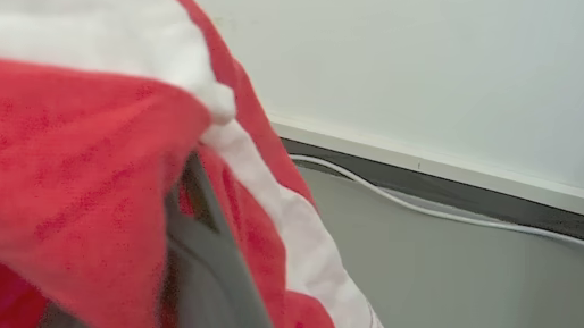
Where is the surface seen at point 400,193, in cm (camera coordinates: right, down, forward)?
(10.7, 2.8, 63.9)

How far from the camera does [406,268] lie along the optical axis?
56.5cm

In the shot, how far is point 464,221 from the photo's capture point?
2.001ft

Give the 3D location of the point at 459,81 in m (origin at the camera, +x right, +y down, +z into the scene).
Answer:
(0.154, -0.081, 0.589)

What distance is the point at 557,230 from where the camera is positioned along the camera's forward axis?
23.70 inches

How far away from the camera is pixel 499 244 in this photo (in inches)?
23.26

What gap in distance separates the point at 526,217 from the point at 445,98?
0.13 meters

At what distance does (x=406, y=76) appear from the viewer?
606 mm

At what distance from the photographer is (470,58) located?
1.870 ft

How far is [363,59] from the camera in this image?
23.91 inches

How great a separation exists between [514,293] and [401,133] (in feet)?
0.61

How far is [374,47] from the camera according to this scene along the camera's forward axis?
23.43 inches

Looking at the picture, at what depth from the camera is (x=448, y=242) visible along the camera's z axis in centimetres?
59.2

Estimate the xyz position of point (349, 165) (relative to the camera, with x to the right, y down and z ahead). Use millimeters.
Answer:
(59, 0, 648)
